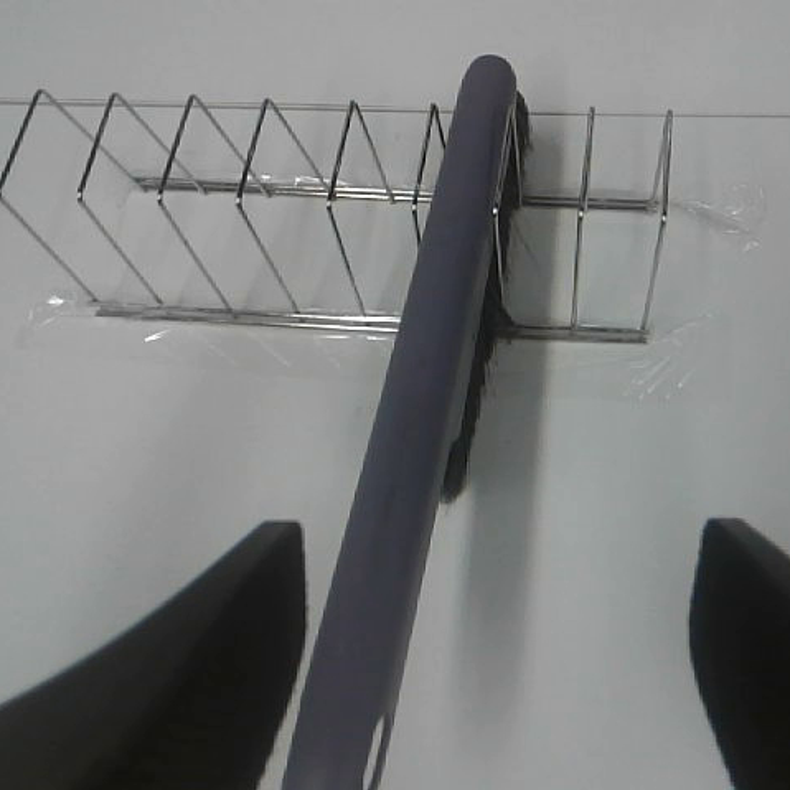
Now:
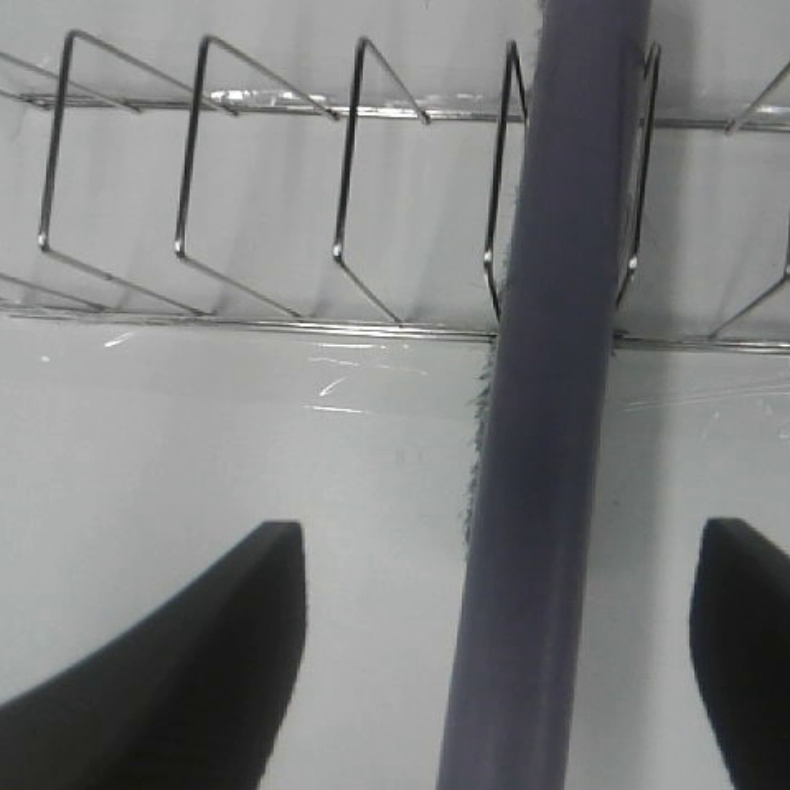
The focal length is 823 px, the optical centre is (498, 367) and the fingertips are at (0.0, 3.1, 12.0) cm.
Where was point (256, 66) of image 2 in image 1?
[293, 136]
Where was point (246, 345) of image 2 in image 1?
[263, 336]
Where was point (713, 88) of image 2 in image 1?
[573, 182]
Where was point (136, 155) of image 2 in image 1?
[199, 219]
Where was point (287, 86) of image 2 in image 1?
[308, 161]
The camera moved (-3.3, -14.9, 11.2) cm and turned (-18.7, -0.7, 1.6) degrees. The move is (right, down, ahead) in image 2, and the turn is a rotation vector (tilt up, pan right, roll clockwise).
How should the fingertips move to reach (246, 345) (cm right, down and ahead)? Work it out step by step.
Same point in image 1: (263, 336)
Lens distortion: small
Without the rotation = (263, 336) rotated by (18.7, 0.7, -1.6) degrees = (254, 61)
Parallax in y = 61 - 345 = -284 px
Pixels from centre = 61 - 367 = -306 px
Depth = (focal length * move down - pixels from centre * move ahead) / parallax = (823 * (-14.9) - (-306) * 11.2) / (-284) = (-12262.7 - (-3427.2)) / (-284) = -8835.5 / (-284) = 31.1 cm
Right of the camera = (x - centre x) * depth / focal length = (246 - 498) * 31.1 / 823 = -9.5 cm
Down from the camera = (y - centre y) * depth / focal length = (345 - 367) * 31.1 / 823 = -0.8 cm
From the fingertips = (right, down, depth) - fingertips = (-9.5, -0.8, 31.1) - (0.0, 3.1, 12.0) = (-9.5, -3.9, 19.1) cm
Would the fingertips close on that exact spot? no
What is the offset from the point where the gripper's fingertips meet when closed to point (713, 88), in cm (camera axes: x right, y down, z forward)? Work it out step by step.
Same point in image 1: (573, 182)
Lens distortion: small
Without the rotation = (573, 182) rotated by (18.7, 0.7, -1.6) degrees = (585, -138)
Parallax in y = -138 - 88 = -226 px
Pixels from centre = -138 - 367 = -505 px
Depth = (focal length * move down - pixels from centre * move ahead) / parallax = (823 * (-14.9) - (-505) * 11.2) / (-226) = (-12262.7 - (-5656)) / (-226) = -6606.7 / (-226) = 29.2 cm
Right of the camera = (x - centre x) * depth / focal length = (713 - 498) * 29.2 / 823 = 7.6 cm
Down from the camera = (y - centre y) * depth / focal length = (88 - 367) * 29.2 / 823 = -9.9 cm
From the fingertips = (right, down, depth) - fingertips = (7.6, -9.9, 29.2) - (0.0, 3.1, 12.0) = (7.6, -13.0, 17.2) cm
Would the fingertips close on that exact spot? no
